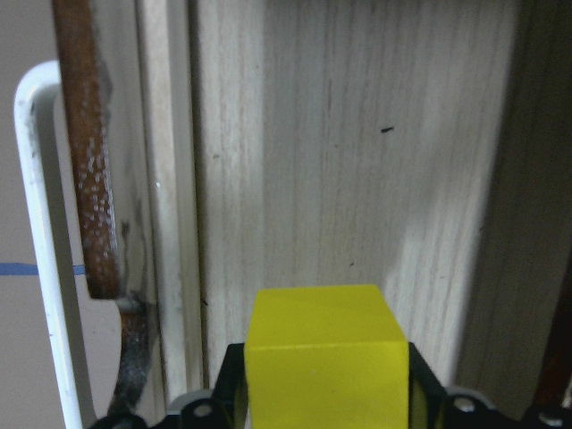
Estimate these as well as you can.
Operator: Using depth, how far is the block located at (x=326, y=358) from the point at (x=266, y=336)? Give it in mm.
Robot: 20
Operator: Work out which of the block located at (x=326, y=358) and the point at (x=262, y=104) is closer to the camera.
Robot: block located at (x=326, y=358)
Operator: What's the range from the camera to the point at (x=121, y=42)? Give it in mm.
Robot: 110
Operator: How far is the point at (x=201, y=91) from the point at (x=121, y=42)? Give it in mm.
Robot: 57
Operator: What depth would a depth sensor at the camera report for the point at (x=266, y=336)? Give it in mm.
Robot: 131
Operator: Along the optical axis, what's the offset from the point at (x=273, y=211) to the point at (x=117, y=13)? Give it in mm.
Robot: -77
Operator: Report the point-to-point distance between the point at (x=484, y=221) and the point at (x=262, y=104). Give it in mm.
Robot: 115
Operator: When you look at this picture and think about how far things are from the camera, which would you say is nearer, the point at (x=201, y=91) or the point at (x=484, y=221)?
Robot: point at (x=201, y=91)
